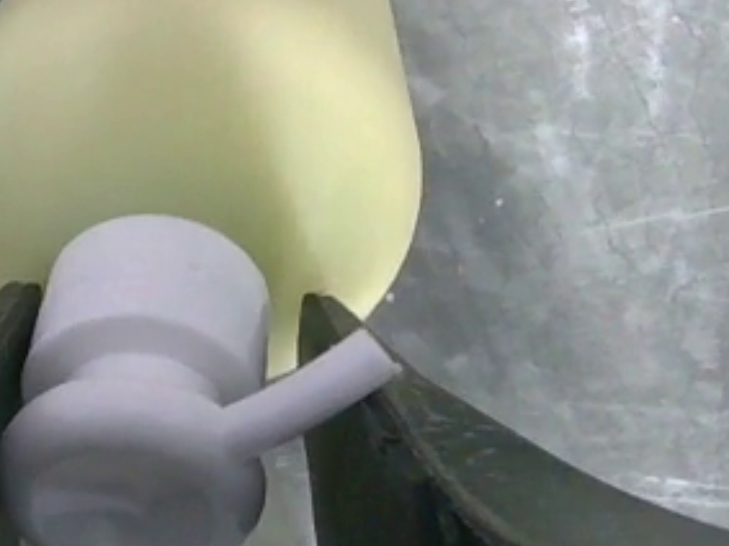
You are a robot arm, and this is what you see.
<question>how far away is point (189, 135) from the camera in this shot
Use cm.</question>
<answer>13.5 centimetres.</answer>
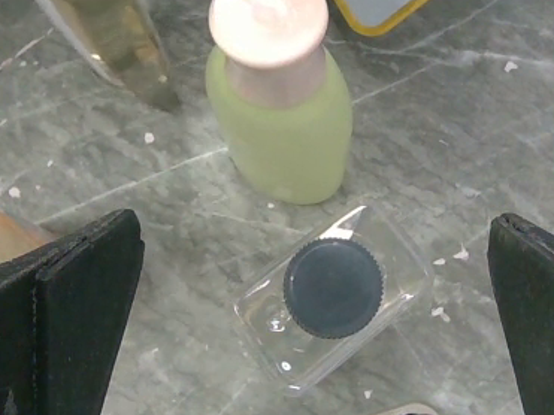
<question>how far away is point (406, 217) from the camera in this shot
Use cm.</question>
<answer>39.3 centimetres.</answer>
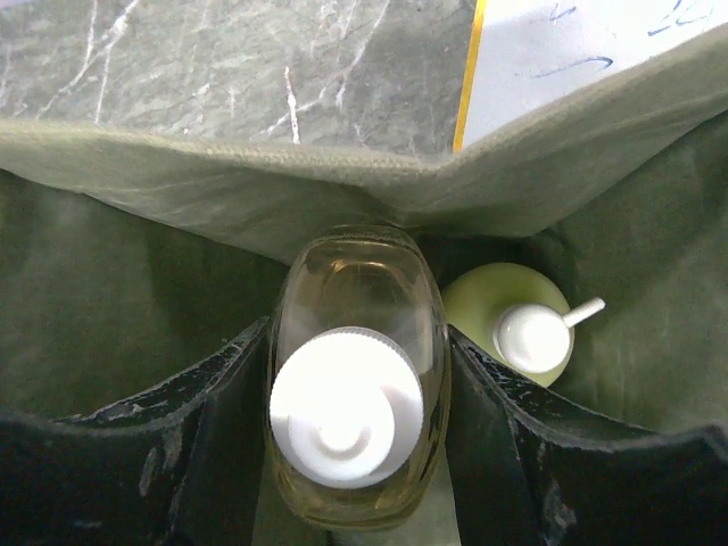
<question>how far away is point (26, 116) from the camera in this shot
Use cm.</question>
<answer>40.4 centimetres.</answer>
